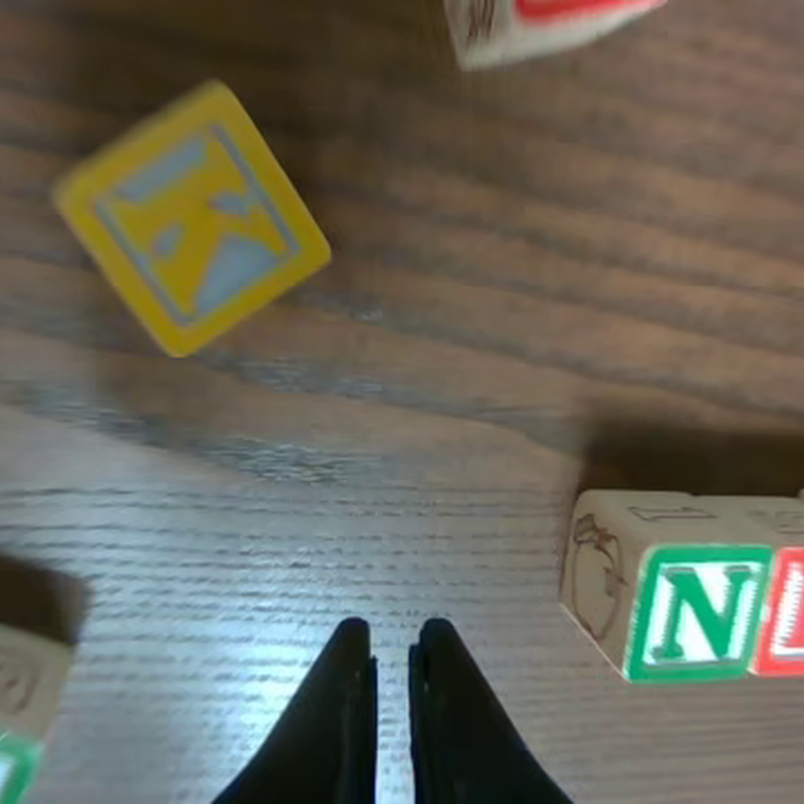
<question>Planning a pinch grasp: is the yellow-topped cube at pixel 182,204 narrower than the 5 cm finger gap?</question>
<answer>yes</answer>
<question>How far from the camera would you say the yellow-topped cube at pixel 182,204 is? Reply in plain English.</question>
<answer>Relative to the camera, the yellow-topped cube at pixel 182,204 sits at a depth of 10.6 cm.</answer>
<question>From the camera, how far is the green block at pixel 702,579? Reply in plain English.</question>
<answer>In camera coordinates, the green block at pixel 702,579 has a depth of 14.2 cm.</answer>
